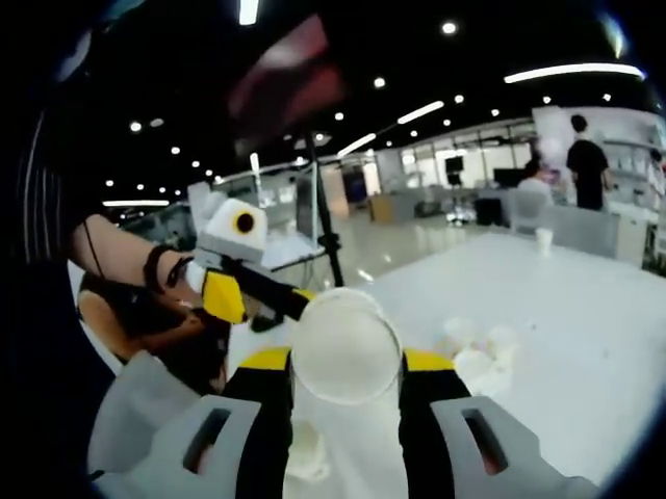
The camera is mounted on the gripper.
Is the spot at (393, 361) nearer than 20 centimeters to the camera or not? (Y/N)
Y.
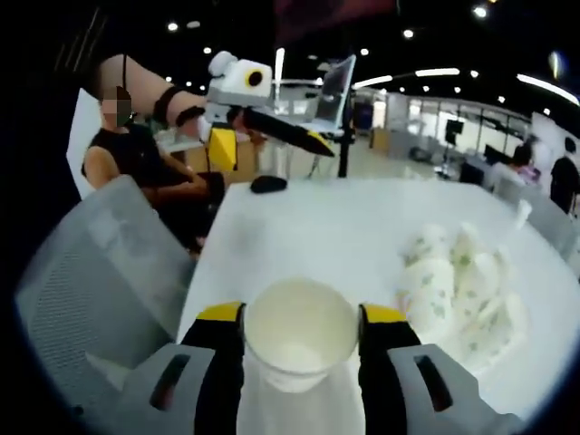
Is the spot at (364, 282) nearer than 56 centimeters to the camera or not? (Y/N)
Y.
